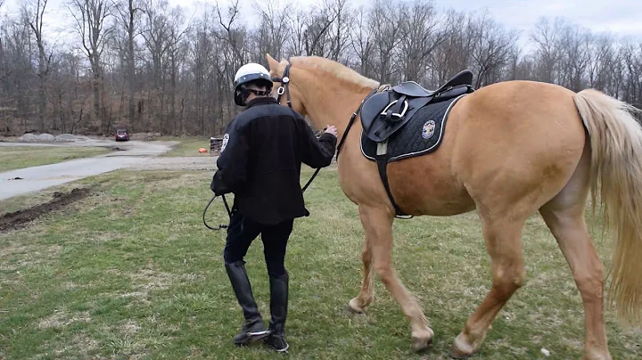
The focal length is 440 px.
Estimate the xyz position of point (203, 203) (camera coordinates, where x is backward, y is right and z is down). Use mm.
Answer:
(-9258, -2449, 494)

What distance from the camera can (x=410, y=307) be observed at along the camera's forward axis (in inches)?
129

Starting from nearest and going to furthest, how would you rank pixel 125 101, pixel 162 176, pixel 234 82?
pixel 234 82, pixel 162 176, pixel 125 101

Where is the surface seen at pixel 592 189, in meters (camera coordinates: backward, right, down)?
(-2.84, 1.74, 0.06)

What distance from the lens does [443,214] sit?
129 inches

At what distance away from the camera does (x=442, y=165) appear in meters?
2.99

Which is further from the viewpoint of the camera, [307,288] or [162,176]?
[162,176]

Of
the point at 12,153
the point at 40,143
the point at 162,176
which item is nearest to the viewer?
the point at 162,176

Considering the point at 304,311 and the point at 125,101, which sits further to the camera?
the point at 125,101

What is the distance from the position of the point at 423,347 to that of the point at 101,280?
3454mm

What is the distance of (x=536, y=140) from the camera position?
2654 mm

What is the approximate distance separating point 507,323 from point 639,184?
5.13 feet

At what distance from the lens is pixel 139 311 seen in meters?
3.94

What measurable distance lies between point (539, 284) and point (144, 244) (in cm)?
496

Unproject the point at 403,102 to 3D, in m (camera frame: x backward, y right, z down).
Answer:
(-3.36, 0.63, -0.59)

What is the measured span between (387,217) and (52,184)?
1152cm

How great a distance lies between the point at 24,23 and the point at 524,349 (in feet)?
213

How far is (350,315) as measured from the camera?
387cm

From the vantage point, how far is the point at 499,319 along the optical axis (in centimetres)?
373

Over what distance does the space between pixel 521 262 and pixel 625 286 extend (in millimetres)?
728

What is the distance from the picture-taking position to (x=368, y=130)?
335 cm

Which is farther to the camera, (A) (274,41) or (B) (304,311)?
(A) (274,41)

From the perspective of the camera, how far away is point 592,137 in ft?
8.70
